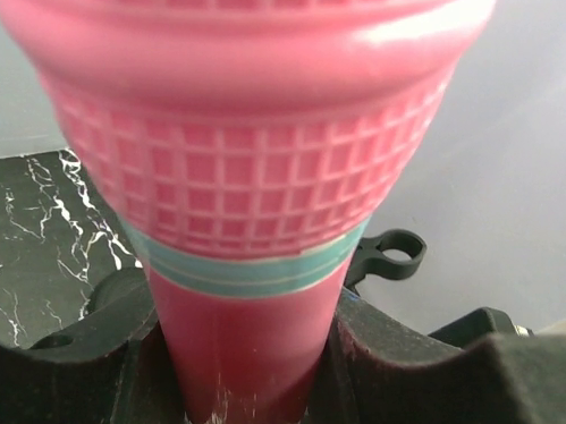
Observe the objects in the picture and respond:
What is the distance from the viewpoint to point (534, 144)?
615mm

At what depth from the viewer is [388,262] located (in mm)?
469

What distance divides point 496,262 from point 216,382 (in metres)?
0.67

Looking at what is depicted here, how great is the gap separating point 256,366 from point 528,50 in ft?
2.15

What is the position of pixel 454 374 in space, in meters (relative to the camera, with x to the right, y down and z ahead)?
(0.016, 0.015, 0.043)

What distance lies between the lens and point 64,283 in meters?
0.49

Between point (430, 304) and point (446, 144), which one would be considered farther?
point (430, 304)

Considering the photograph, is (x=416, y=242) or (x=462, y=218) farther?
(x=462, y=218)

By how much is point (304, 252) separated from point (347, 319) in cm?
3.1

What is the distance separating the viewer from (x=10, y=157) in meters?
0.52

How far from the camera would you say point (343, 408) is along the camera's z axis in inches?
2.92

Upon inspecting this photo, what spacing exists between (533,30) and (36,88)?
60.9 centimetres

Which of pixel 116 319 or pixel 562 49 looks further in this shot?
pixel 562 49

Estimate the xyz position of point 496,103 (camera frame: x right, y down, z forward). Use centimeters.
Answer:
(29.5, -15.0, 63.2)

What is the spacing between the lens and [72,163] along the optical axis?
0.56 m

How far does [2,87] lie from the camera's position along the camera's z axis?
16.62 inches

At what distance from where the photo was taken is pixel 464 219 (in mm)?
690

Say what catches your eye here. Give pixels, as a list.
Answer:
- teal band (244, 271)
